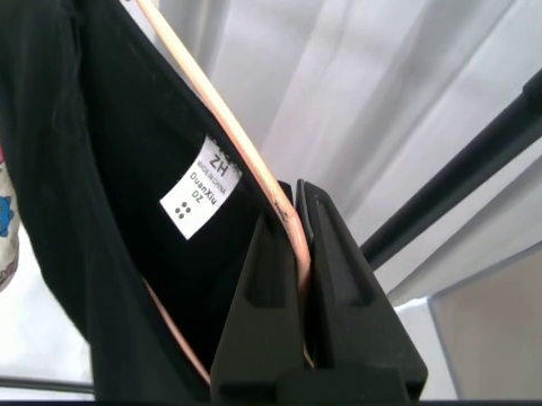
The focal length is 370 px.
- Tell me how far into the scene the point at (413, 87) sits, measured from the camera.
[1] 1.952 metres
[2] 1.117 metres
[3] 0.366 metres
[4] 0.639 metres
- 4
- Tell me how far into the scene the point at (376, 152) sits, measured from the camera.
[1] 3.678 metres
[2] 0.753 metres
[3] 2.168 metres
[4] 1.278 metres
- 2
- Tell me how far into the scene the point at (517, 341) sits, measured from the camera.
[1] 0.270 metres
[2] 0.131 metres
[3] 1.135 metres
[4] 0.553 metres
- 3
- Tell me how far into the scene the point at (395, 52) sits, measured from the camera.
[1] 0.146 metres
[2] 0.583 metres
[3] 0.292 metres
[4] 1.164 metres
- 2
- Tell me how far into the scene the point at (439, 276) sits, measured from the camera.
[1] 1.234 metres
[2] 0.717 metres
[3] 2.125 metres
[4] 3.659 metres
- 1
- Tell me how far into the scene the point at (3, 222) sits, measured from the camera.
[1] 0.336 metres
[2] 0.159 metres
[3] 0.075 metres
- 1
